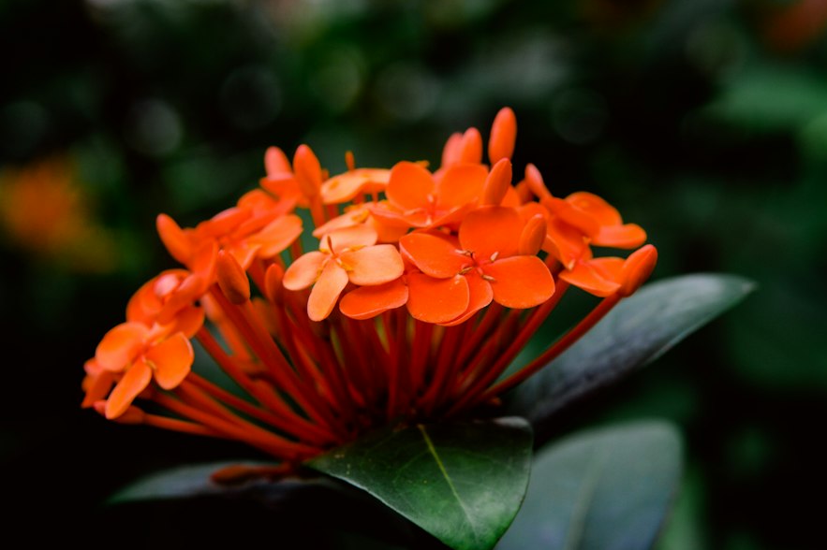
[INFO] the leaf pair at column 495, row 455 range from camera: 0.206m.
[INFO] length estimate for the leaf pair at column 495, row 455: 0.111m.
